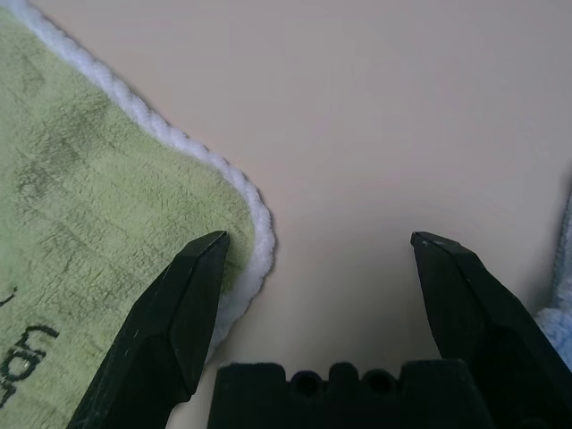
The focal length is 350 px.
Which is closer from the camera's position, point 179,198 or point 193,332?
point 193,332

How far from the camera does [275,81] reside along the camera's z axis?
5.62 inches

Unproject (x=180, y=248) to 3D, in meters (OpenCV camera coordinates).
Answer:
(-0.037, 0.011, 0.126)

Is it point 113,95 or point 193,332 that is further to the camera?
point 113,95

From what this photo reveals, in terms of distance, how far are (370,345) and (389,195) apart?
0.054 m

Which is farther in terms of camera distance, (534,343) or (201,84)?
(201,84)

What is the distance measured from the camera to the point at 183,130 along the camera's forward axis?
13.4cm

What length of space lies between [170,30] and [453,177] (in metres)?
0.131

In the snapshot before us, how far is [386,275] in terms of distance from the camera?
0.408 ft

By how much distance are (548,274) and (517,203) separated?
0.028 m

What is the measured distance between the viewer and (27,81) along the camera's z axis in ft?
0.449

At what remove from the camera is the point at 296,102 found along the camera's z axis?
0.462 feet

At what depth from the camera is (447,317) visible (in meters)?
0.095

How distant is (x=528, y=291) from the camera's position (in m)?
0.126

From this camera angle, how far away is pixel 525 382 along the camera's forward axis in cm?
6.7

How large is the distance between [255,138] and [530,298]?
11.7 centimetres

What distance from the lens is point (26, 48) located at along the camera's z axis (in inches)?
5.53

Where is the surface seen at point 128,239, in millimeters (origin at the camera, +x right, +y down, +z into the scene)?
(-55, 8, 124)

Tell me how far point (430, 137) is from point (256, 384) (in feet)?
0.389

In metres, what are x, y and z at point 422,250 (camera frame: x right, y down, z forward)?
(0.046, 0.011, 0.115)

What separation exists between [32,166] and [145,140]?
41mm
